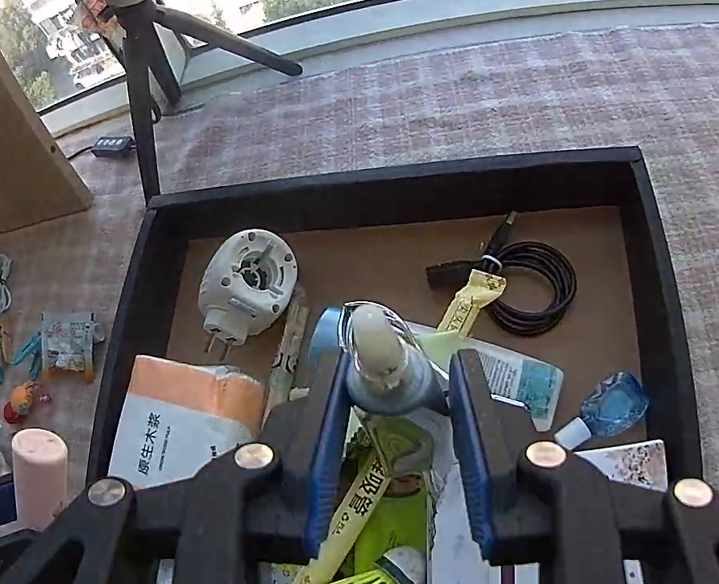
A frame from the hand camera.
> Tell me how far into the scene the surface at column 538, row 133 sits, measured from the camera. (Unit: cm)
34.2
> Is the surface at column 496, row 22 farther from the camera than the surface at column 400, row 383, or is it the other way around?
surface at column 496, row 22
> Give me the depth of the surface at column 650, row 482. (Unit: cm)
19.8
> what is distance of the surface at column 632, row 403 to the camera
(Unit: cm)
23.6
> closest to cam between the surface at column 102, row 328 and the surface at column 168, row 16?
surface at column 168, row 16
> Distance between the surface at column 168, row 16 and the surface at column 102, row 328 please
(Unit: cm)
25.5
